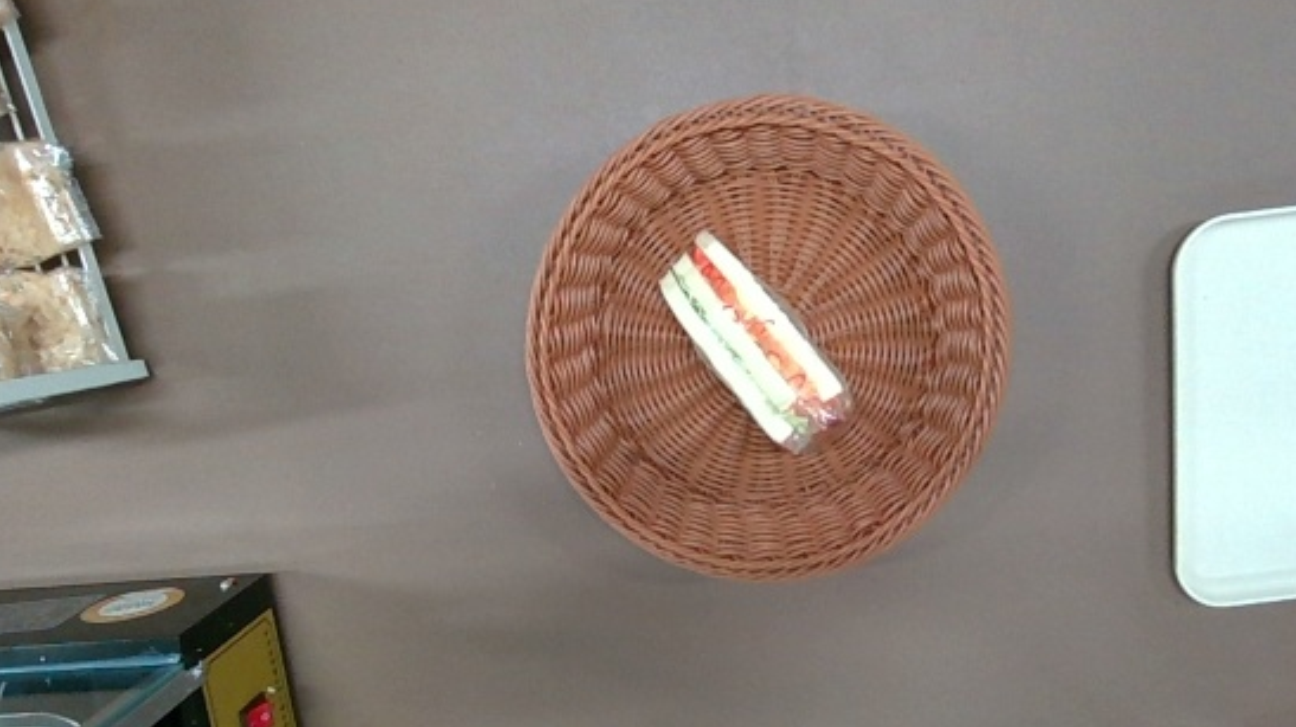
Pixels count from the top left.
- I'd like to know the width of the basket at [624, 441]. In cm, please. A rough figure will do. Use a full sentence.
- The basket at [624, 441] is approximately 29cm in width.
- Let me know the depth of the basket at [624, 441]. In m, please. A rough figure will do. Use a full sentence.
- The z-distance from the camera to the basket at [624, 441] is 0.61m.
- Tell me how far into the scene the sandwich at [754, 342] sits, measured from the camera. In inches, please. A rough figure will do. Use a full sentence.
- From the lens, the sandwich at [754, 342] is about 20in away.
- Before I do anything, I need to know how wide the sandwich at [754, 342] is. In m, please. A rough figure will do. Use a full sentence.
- Edge to edge, the sandwich at [754, 342] spans 0.05m.
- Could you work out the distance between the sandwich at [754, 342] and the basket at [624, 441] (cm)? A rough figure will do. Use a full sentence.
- The sandwich at [754, 342] and the basket at [624, 441] are 14cm apart.
